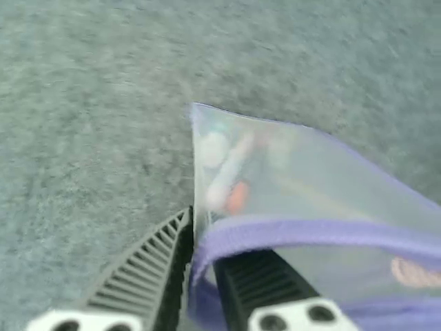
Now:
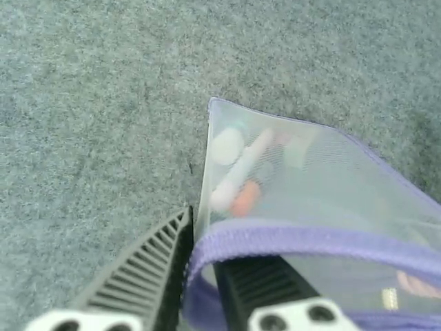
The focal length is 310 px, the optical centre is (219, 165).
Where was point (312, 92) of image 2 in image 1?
[255, 75]
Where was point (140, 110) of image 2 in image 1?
[83, 119]
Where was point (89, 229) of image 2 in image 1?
[48, 249]
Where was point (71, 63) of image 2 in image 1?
[1, 82]
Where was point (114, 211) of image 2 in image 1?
[73, 225]
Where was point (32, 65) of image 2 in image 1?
out of view
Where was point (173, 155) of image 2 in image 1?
[124, 159]
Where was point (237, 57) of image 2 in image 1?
[175, 51]
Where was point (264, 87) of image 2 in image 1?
[207, 77]
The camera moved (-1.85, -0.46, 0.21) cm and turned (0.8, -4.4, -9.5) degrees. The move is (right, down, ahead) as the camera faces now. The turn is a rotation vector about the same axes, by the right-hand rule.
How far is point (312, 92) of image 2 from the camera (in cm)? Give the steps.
Same point in image 1: (255, 75)
Lens distortion: small
Corrected for the turn = (255, 75) rotated by (-0.8, 4.4, 9.5) degrees = (293, 88)
Parallax in x = 293 − 312 = -19 px
Pixels from centre = 293 − 219 = 74 px
Depth = (focal length × move right − pixels from centre × move ahead) / parallax = (310 × (-1.85) − 74 × 0.21) / (-19) = (-573.5 − 15.54) / (-19) = -589.04 / (-19) = 31.0 cm
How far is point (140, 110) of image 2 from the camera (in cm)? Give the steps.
Same point in image 1: (83, 119)
Lens distortion: small
Corrected for the turn = (83, 119) rotated by (-0.8, 4.4, 9.5) degrees = (119, 105)
Parallax in x = 119 − 140 = -21 px
Pixels from centre = 119 − 219 = -100 px
Depth = (focal length × move right − pixels from centre × move ahead) / parallax = (310 × (-1.85) − (-100) × 0.21) / (-21) = (-573.5 − (-21)) / (-21) = -552.5 / (-21) = 26.3 cm
